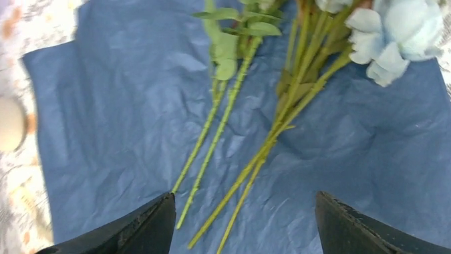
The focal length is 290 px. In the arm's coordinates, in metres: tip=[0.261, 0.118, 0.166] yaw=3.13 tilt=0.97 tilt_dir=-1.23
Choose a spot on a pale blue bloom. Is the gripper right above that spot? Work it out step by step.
Pale blue bloom: at (396, 36)
Spot straight below the gripper: (317, 183)
Offset right in the picture ≈ 0.072 m
Offset up in the picture ≈ 0.115 m
Picture right, in the arm's axes = (cos(yaw), sin(yaw)) = (cos(3.13), sin(3.13)) = (-1.000, 0.012)
Picture up, in the arm's axes = (-sin(yaw), cos(yaw)) = (-0.012, -1.000)
Move = offset right × picture right + offset up × picture up = 0.072 × (-1.000, 0.012) + 0.115 × (-0.012, -1.000) = (-0.073, -0.114) m
Target = tip + move = (0.261, 0.118) + (-0.073, -0.114) = (0.188, 0.004) m
Length of the move = √((-0.073)² + (-0.114)²) = 0.135 m
Lined up (within 0.02 m)? 0.135 ≥ 0.02, so no
